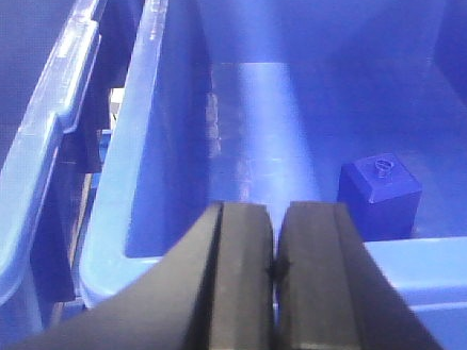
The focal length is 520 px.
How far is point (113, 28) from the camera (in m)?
0.48
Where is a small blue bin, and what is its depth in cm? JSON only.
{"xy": [302, 51], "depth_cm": 66.8}
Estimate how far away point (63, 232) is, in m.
0.30
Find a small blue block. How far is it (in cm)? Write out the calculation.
Pixel: (381, 193)
Edges: (338, 200), (420, 194)
Apparent span = sqrt((420 - 338)^2 + (200 - 194)^2) = 82 px
Physical span ≈ 6.3 cm
Distance from the camera = focal length * physical span / apparent span = 520 * 6.3 / 82 = 40.0 cm
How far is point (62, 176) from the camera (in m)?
0.30
